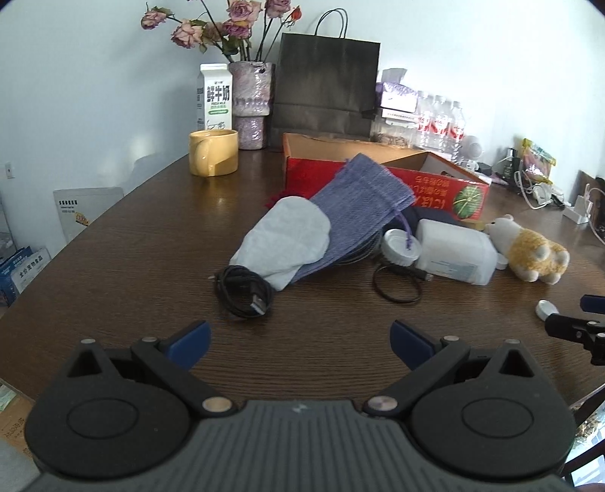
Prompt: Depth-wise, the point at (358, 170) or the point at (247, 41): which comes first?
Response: The point at (358, 170).

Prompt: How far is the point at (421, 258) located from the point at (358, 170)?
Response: 11.0 centimetres.

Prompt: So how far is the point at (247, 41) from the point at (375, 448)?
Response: 73.5 centimetres.

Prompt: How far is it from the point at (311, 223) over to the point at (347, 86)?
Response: 53.6 centimetres.

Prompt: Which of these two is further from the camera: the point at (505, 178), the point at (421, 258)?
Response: The point at (505, 178).

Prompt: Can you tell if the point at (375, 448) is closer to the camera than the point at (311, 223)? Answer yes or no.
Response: Yes.

